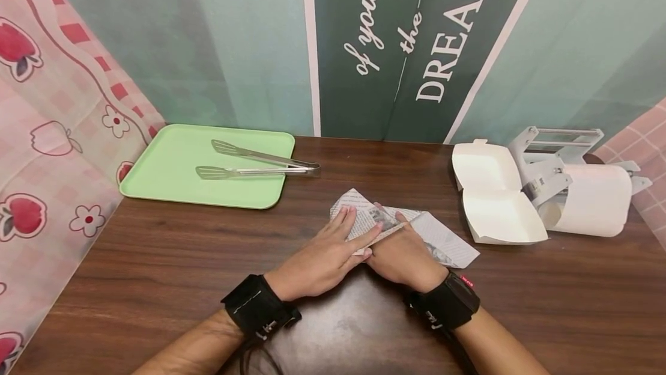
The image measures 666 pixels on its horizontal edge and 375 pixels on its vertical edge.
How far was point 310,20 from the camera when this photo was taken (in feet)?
1.424

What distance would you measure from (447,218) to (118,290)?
0.558 meters

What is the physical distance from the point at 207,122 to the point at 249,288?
0.460 m

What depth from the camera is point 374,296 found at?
1.400 ft

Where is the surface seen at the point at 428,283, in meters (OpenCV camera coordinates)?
(0.120, 0.135, 0.345)

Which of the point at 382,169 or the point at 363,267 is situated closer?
the point at 363,267

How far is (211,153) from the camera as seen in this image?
0.587 m

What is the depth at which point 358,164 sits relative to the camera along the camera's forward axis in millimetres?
603

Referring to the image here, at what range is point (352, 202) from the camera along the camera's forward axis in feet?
1.548

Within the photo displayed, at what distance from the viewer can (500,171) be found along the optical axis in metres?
0.549

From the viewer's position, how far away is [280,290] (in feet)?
1.111

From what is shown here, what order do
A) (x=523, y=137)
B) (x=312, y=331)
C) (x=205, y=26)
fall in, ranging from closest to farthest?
(x=312, y=331) < (x=205, y=26) < (x=523, y=137)

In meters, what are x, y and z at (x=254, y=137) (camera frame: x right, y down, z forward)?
(-0.171, -0.122, 0.612)

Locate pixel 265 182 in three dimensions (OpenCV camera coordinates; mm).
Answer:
(-132, -10, 540)

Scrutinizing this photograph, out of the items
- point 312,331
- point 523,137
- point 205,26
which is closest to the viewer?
point 312,331

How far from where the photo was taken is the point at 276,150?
592 mm

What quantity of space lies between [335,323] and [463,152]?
43.3 cm

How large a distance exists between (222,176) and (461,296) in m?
0.461

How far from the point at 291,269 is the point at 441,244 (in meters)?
0.269

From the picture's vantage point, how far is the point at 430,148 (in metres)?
0.631

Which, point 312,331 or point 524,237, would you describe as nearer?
point 312,331

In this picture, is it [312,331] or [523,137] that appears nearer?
[312,331]

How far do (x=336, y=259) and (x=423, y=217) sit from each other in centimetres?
21.2
